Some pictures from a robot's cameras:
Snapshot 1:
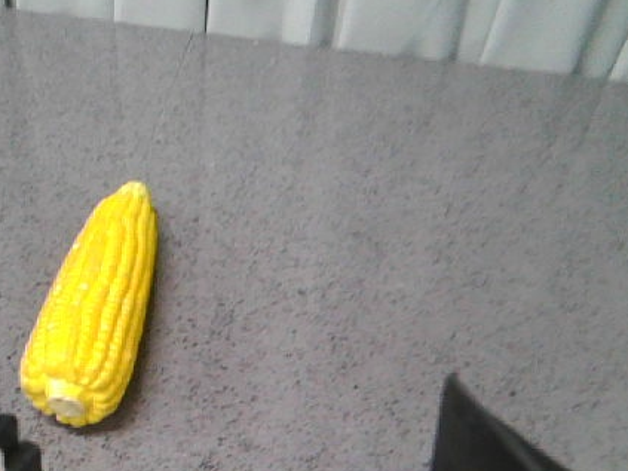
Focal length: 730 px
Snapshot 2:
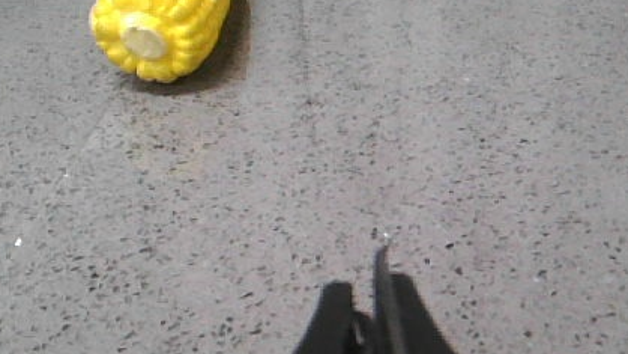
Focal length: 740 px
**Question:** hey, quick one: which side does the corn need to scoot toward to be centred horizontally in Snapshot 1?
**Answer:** right

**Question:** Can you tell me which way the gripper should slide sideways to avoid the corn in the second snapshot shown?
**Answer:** right

